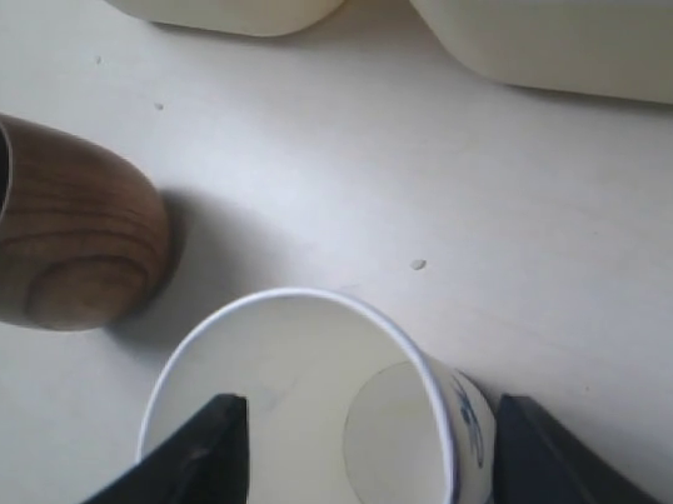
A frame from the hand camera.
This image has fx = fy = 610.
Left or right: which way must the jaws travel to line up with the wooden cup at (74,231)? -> left
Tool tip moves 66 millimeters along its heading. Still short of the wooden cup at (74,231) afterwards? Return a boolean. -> true
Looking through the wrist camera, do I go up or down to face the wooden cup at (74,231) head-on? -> up
